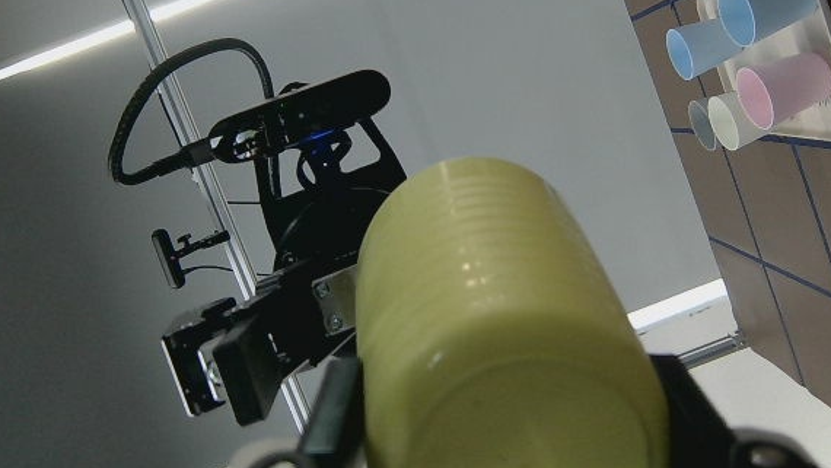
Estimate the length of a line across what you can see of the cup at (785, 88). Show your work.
Physical size ≈ 6.6 cm
Edge pixels: (779, 60), (792, 115)
Size in the image = √((792 − 779)² + (115 − 60)²) = 57 px
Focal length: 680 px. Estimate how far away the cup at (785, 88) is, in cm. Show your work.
Depth = focal length × physical size / size in the image = 680 × 6.6 / 57 = 78.7 cm
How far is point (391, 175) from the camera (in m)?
0.32
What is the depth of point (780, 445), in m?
0.11
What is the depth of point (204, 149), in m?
0.32
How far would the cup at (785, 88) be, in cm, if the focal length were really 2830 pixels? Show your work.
Depth = focal length × physical size / size in the image = 2830 × 6.6 / 57 = 327.7 cm
